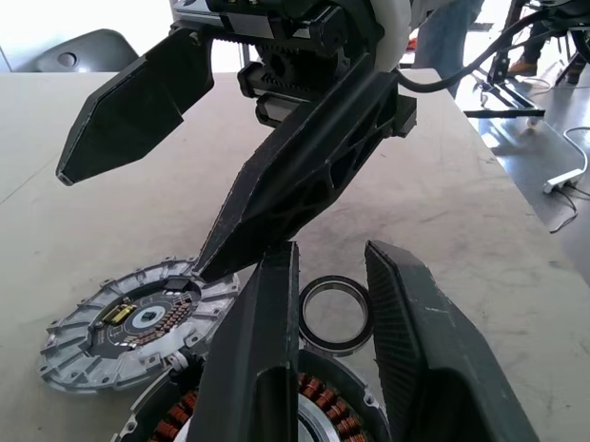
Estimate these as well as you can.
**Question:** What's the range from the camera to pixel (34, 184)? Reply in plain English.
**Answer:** About 29.0 cm from the camera.

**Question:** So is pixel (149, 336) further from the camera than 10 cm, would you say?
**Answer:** Yes.

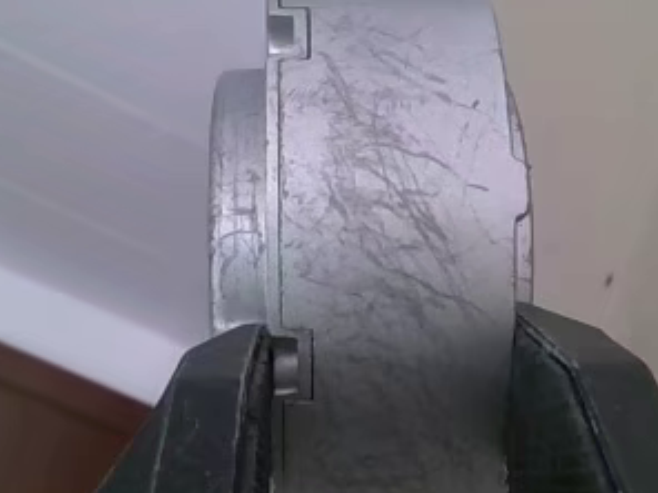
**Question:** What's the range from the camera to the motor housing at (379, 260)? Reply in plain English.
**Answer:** About 9.1 cm from the camera.

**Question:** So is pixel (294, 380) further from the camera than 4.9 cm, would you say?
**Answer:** Yes.

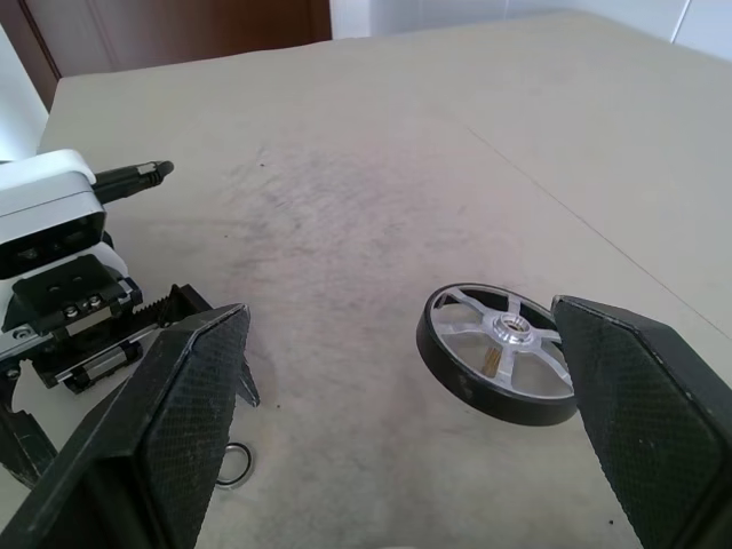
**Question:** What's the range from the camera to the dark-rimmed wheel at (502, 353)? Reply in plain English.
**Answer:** About 21.2 cm from the camera.

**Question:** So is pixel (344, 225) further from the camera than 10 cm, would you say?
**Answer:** Yes.

